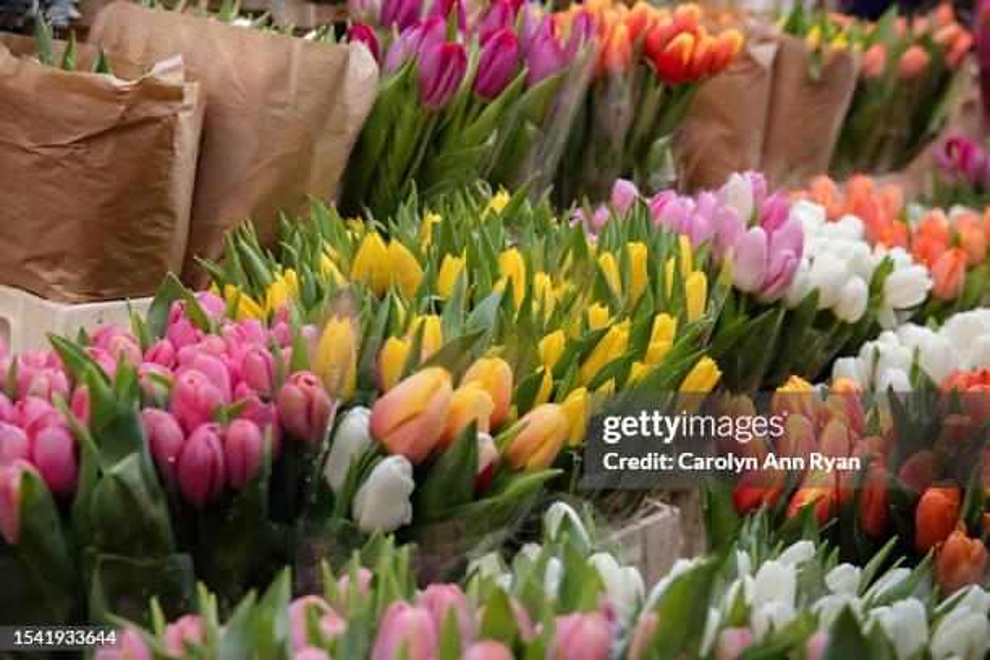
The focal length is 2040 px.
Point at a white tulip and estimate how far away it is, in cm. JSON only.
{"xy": [346, 445], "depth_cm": 129.4}
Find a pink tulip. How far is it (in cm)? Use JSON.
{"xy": [203, 465], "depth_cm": 123.2}
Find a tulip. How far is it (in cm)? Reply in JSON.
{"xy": [413, 414], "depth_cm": 128.5}
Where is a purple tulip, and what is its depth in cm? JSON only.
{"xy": [497, 63], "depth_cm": 190.2}
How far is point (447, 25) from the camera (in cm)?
191.1
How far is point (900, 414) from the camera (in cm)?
157.6
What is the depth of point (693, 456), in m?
1.487
